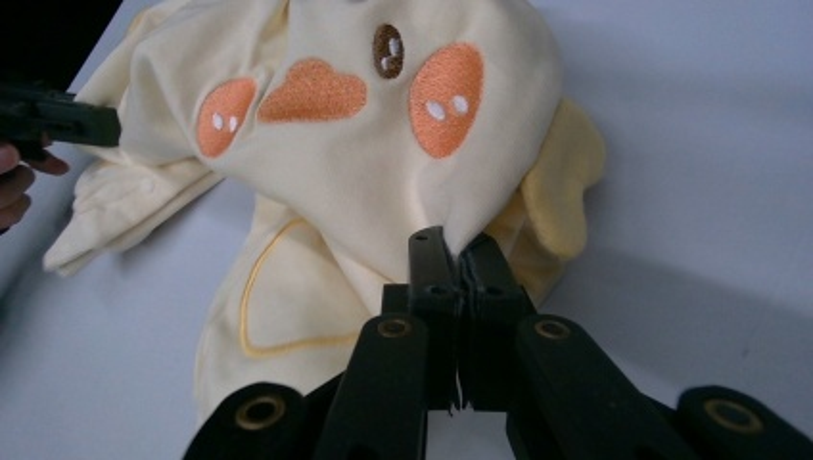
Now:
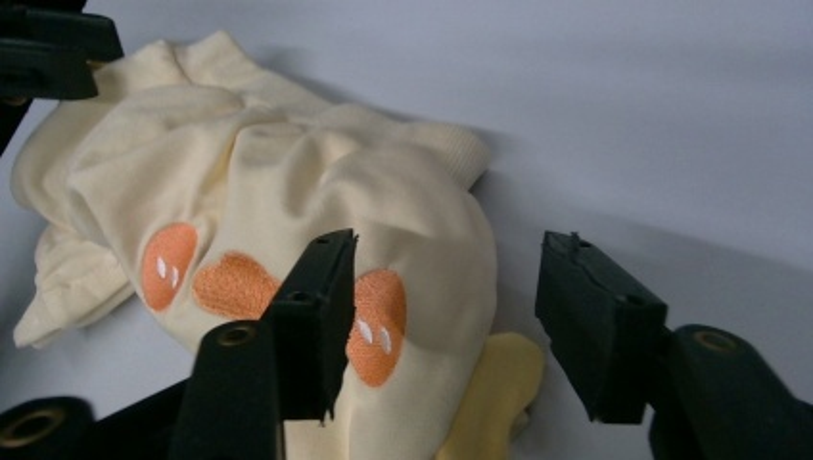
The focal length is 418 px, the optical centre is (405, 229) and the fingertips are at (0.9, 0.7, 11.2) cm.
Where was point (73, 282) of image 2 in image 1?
[109, 206]
